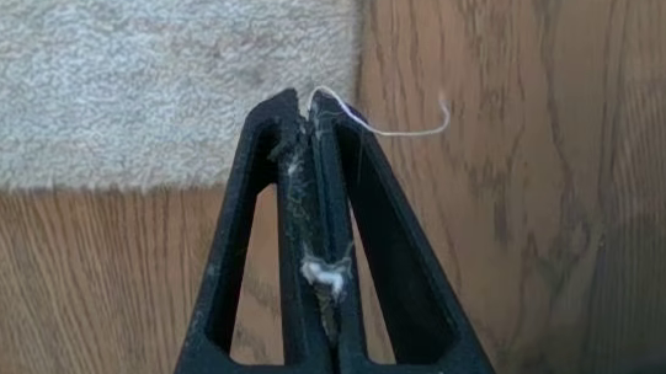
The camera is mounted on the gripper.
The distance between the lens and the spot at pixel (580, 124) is 481 mm.
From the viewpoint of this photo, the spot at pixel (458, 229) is 509 mm away.
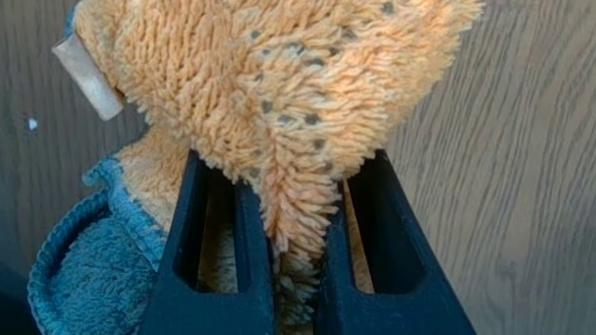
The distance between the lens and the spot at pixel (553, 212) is 507 mm.
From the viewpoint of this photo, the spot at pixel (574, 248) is 527 mm away.
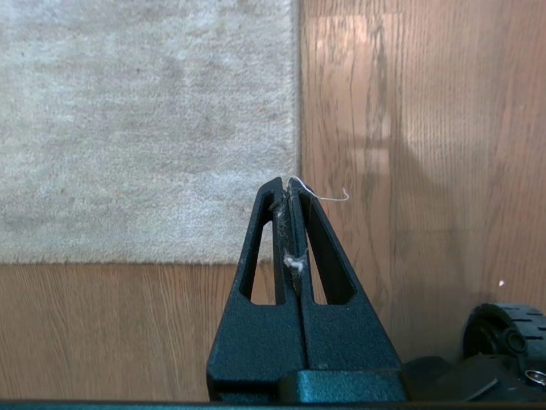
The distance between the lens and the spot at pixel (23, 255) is 541 mm.
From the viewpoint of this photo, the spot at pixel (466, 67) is 520 mm away.
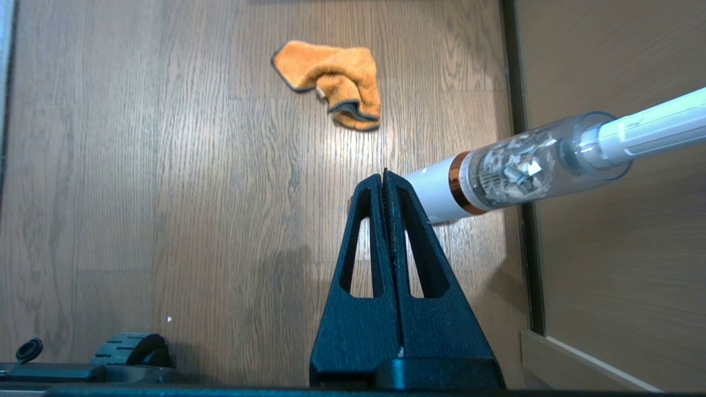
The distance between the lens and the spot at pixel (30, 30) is 651 mm.
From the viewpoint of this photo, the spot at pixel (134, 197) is 609 mm away.
